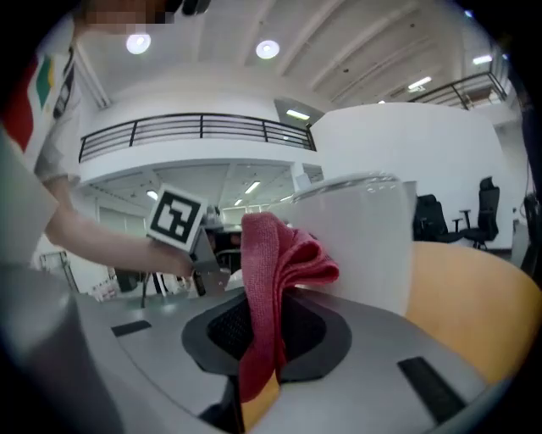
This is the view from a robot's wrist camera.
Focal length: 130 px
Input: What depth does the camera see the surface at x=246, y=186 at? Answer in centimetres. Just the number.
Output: 488.5
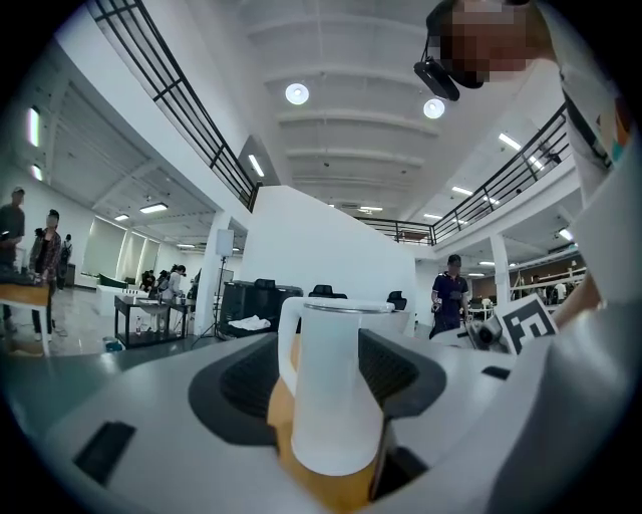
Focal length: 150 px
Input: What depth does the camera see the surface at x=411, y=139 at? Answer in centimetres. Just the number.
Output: 415.0
